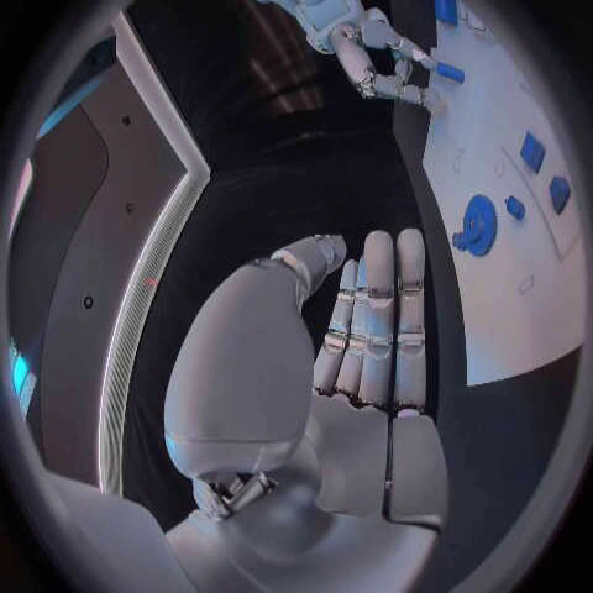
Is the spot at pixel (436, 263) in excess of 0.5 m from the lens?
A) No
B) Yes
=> A
